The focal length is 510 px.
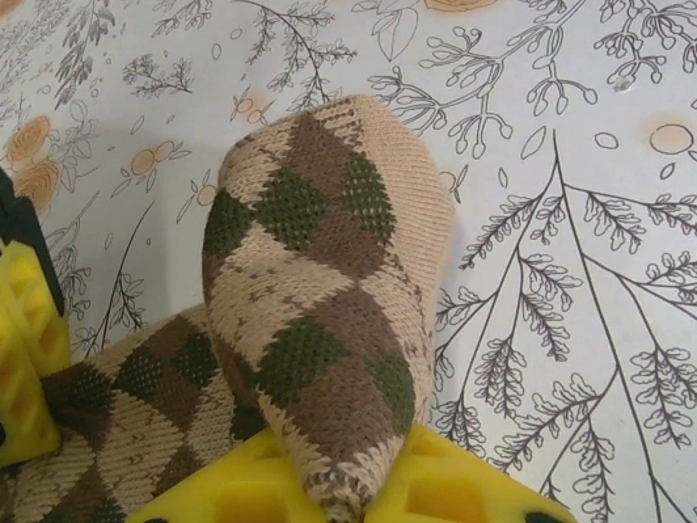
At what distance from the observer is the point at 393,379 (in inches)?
3.03

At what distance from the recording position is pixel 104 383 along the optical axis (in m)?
0.123

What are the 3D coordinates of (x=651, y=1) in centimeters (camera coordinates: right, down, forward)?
(8.5, -7.3, 14.5)

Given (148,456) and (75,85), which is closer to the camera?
(148,456)

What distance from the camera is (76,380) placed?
0.126 m

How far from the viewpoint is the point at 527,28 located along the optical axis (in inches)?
6.21

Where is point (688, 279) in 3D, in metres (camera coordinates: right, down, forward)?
(0.071, 0.004, 0.107)

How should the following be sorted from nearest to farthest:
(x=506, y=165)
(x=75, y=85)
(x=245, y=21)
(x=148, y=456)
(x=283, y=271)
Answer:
(x=283, y=271), (x=148, y=456), (x=506, y=165), (x=245, y=21), (x=75, y=85)

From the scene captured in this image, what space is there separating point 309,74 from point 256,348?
5.23 inches

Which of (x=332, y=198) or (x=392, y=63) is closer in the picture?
(x=332, y=198)

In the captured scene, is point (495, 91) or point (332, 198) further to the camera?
point (495, 91)

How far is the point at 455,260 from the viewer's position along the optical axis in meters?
0.129

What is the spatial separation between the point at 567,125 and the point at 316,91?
8.5 centimetres

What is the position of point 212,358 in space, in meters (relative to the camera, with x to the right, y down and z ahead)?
(-0.032, 0.023, 0.119)

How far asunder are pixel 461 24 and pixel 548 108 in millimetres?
49

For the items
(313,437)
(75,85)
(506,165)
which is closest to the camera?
(313,437)

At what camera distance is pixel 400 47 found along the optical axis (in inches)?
6.88

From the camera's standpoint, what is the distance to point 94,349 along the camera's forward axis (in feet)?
0.521

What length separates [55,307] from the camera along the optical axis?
0.459ft

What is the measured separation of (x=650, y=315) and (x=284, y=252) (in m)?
0.077

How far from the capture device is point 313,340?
0.077 meters

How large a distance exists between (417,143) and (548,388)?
0.192ft

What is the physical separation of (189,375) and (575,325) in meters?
0.088
